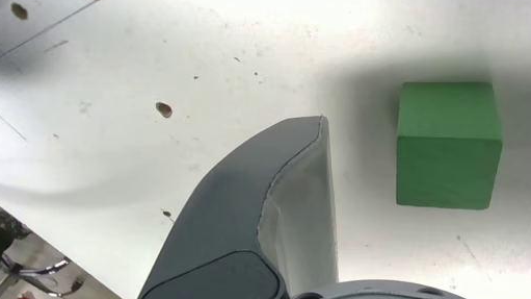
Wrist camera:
[request] Suppose a robot must pull the green cube @ (x=449, y=128), not push it, so it ends up further off-centre in the image. Which side of the green cube @ (x=449, y=128) should the gripper hold, right or left?
[A] left
[B] right
[reply] B
[request] Nudging the green cube @ (x=449, y=128) so it sits nearer the image's vertical centre line means moving it which way, right or left?
[A] left
[B] right
[reply] A
